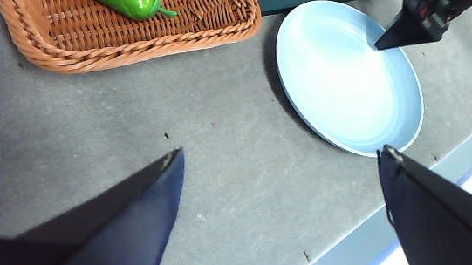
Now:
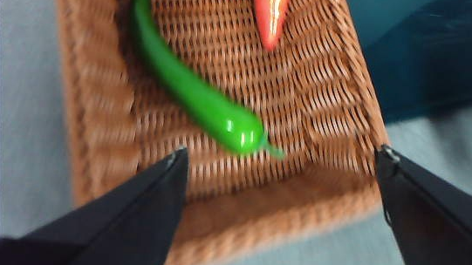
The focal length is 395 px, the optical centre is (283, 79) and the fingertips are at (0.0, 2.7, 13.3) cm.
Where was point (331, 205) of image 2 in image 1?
[218, 33]
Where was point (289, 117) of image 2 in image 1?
[176, 4]
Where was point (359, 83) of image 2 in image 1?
out of view
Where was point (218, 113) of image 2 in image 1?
out of view
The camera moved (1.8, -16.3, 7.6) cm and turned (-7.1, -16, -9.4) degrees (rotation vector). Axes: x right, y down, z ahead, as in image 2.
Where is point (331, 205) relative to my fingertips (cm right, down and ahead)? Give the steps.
In image 1: (218, 33)
Lens distortion: small
With the camera's turn undone = (218, 33) rotated by (7.1, 16, 9.4) degrees = (341, -19)
Disparity in y = -19 − 205 = -224 px
Pixels from centre = -19 − 79 = -98 px
Depth = (focal length × move down − pixels from centre × move ahead) / disparity = (395 × (-16.3) − (-98) × 7.6) / (-224) = (-6438.5 − (-744.8)) / (-224) = -5693.7 / (-224) = 25.4 cm
Right of the camera = (x − centre x) × depth / focal length = (331 − 283) × 25.4 / 395 = 3.1 cm
Down from the camera = (y − centre y) × depth / focal length = (205 − 79) × 25.4 / 395 = 8.1 cm
From the fingertips = (right, down, depth) − fingertips = (3.1, 8.1, 25.4) − (0.0, 2.7, 13.3) = (3.1, 5.4, 12.1) cm
Would the fingertips close on that exact spot? no
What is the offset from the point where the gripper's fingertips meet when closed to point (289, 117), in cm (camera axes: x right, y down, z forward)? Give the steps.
In image 1: (176, 4)
Lens distortion: small
With the camera's turn undone = (176, 4) rotated by (7.1, 16, 9.4) degrees = (304, -53)
Disparity in y = -53 − 117 = -170 px
Pixels from centre = -53 − 79 = -132 px
Depth = (focal length × move down − pixels from centre × move ahead) / disparity = (395 × (-16.3) − (-132) × 7.6) / (-170) = (-6438.5 − (-1003.2)) / (-170) = -5435.3 / (-170) = 32.0 cm
Right of the camera = (x − centre x) × depth / focal length = (289 − 283) × 32.0 / 395 = 0.5 cm
Down from the camera = (y − centre y) × depth / focal length = (117 − 79) × 32.0 / 395 = 3.1 cm
From the fingertips = (right, down, depth) − fingertips = (0.5, 3.1, 32.0) − (0.0, 2.7, 13.3) = (0.5, 0.4, 18.7) cm
Would the fingertips close on that exact spot? no
